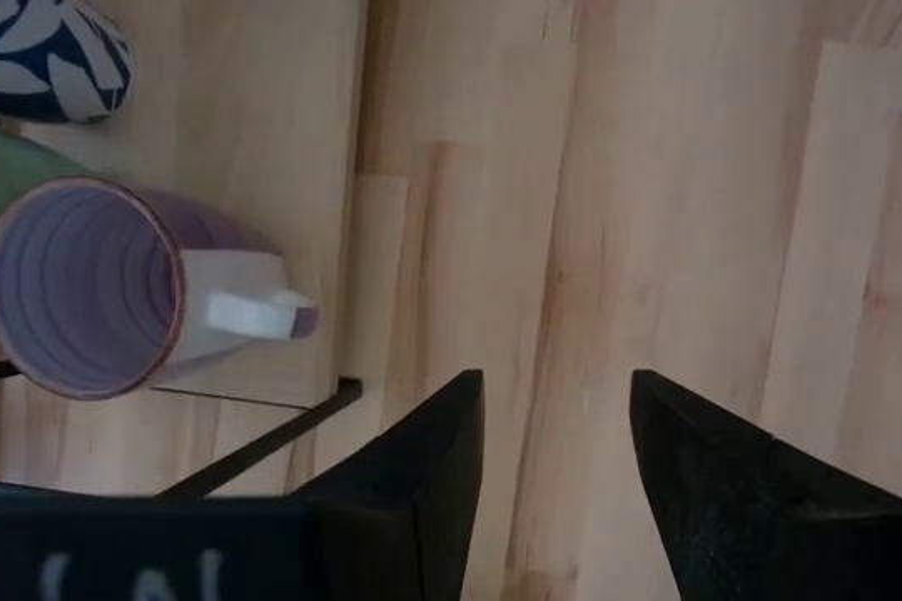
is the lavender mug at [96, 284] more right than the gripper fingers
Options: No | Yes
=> No
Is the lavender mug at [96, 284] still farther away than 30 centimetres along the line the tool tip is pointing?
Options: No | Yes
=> No
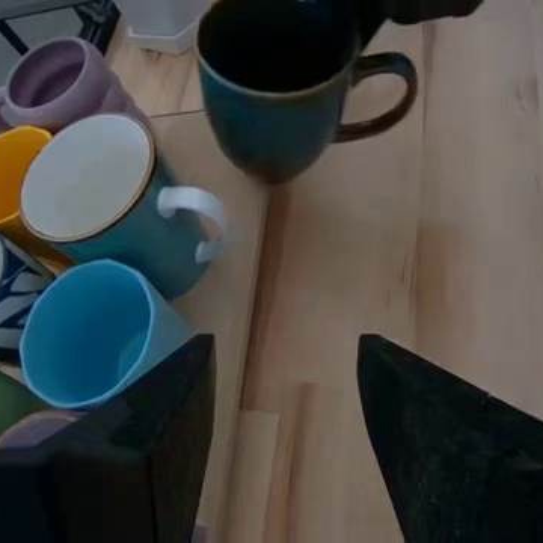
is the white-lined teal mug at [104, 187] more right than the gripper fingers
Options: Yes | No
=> No
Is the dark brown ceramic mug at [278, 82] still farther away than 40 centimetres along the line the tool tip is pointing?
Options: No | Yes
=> No
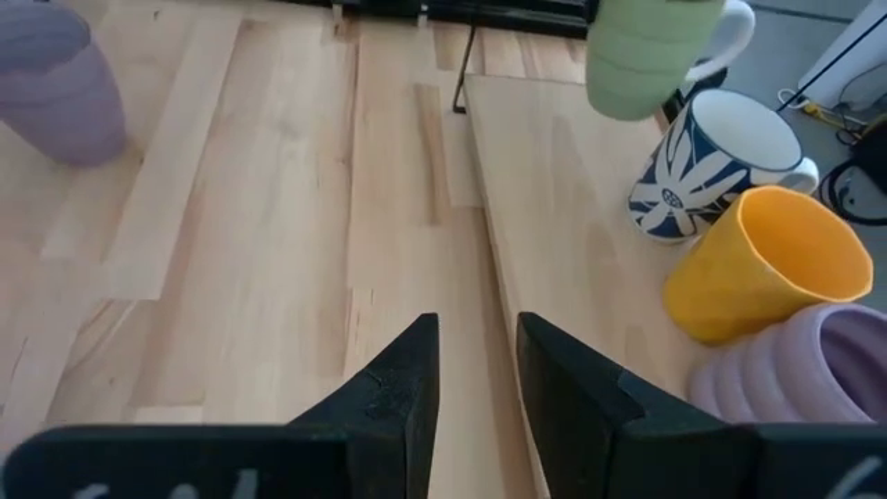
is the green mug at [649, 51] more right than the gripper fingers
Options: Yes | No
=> Yes
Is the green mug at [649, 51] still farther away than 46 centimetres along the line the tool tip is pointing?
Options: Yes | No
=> No
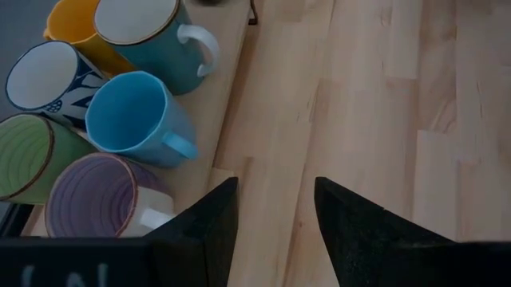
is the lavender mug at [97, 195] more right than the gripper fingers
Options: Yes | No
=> No
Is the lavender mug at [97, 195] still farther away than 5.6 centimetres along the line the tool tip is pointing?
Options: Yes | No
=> Yes
